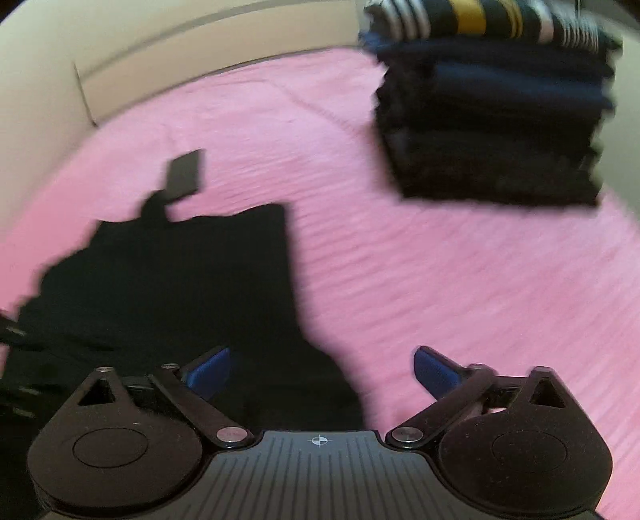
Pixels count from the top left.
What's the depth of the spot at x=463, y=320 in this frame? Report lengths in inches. Close to 8.6 in.
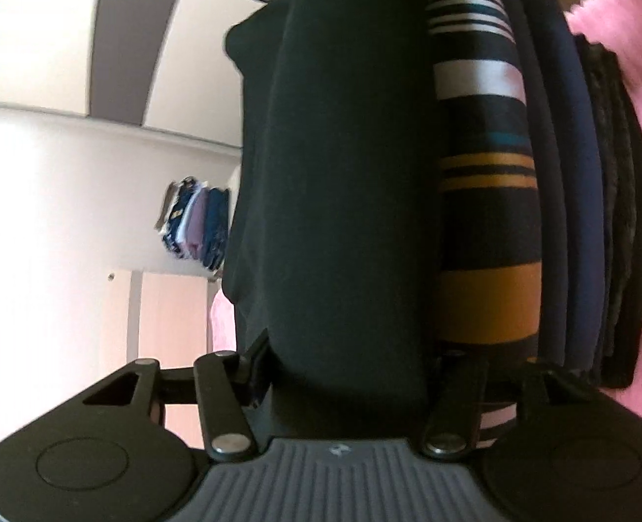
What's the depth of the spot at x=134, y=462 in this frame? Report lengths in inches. Close to 2.1 in.
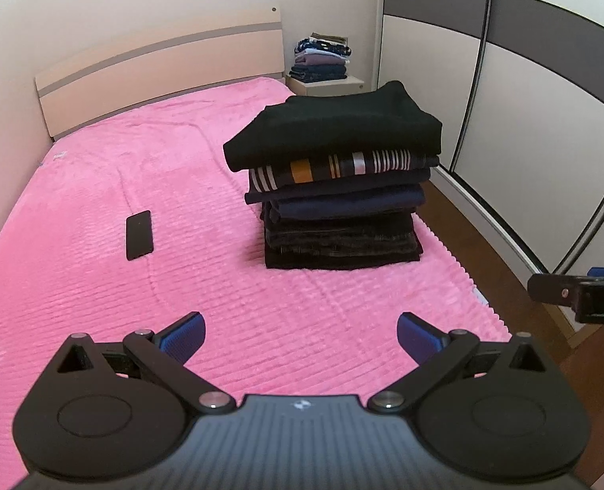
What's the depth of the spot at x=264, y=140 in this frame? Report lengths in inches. Close to 18.6 in.
